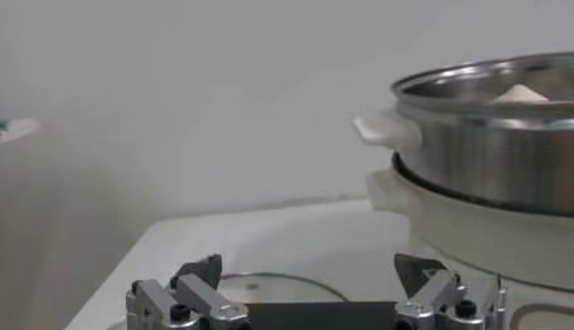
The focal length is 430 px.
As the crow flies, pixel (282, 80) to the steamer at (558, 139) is 18.8 inches.
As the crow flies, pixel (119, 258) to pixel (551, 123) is 29.2 inches.
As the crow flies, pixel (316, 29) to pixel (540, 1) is 13.1 inches.
